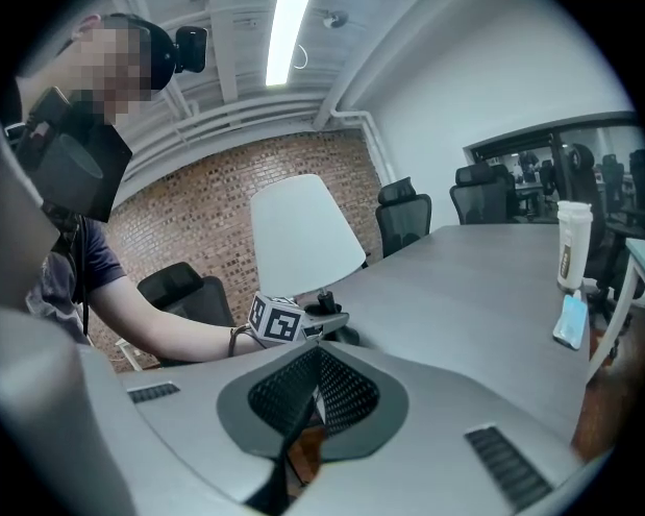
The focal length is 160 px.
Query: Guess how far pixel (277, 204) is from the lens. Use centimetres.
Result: 21.0 centimetres
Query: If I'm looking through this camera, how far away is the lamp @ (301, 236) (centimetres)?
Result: 20.9 centimetres
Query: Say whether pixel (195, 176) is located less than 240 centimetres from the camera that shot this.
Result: yes
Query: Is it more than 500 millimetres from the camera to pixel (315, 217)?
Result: no
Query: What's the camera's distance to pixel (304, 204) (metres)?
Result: 0.213 metres
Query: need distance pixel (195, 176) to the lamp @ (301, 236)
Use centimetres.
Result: 215.7 centimetres
